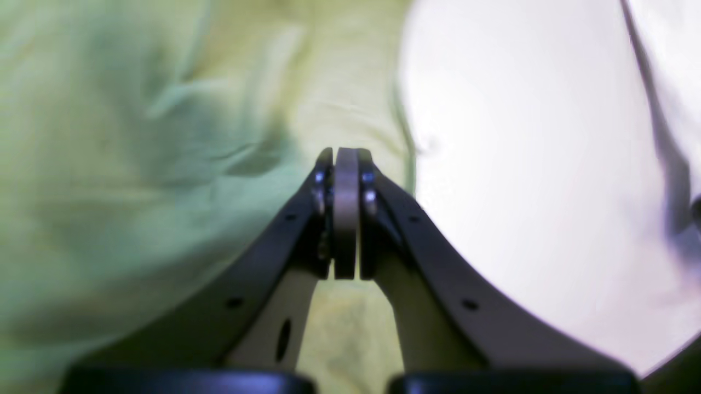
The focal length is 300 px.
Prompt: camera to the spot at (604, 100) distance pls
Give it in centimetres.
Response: About 23.7 centimetres.

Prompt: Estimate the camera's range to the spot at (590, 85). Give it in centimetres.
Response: About 23.5 centimetres.

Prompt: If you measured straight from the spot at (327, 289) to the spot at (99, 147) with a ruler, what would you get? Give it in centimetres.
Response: About 15.8 centimetres.

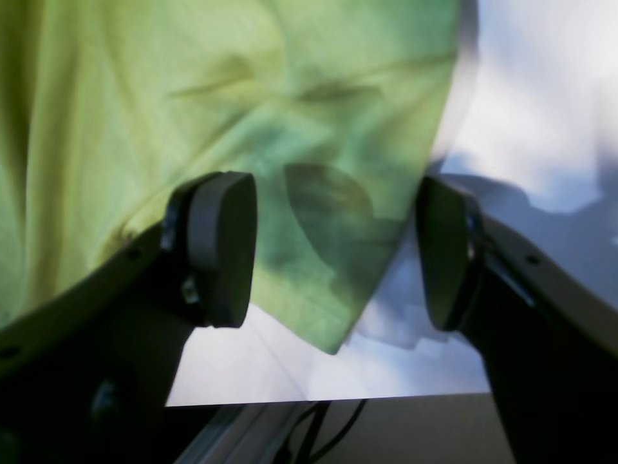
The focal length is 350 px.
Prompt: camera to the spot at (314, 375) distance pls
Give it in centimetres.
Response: About 18.8 centimetres.

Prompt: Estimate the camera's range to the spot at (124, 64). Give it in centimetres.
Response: About 14.9 centimetres.

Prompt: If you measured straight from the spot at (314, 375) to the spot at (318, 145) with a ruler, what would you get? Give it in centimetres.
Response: About 12.4 centimetres.

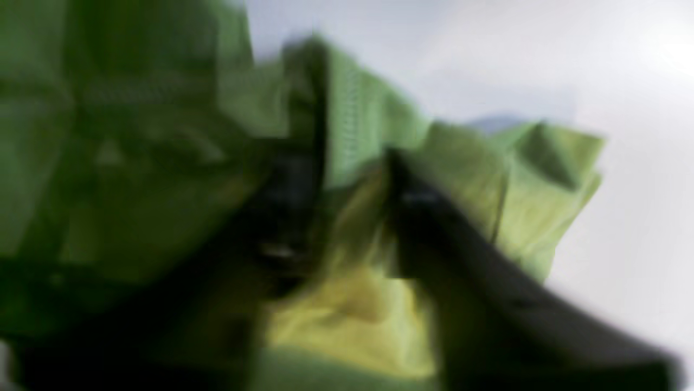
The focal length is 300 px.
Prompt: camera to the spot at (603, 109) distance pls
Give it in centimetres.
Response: About 15.3 centimetres.

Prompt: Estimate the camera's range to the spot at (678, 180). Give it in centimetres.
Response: About 18.1 centimetres.

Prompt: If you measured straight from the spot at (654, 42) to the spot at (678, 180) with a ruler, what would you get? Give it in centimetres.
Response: About 9.0 centimetres.

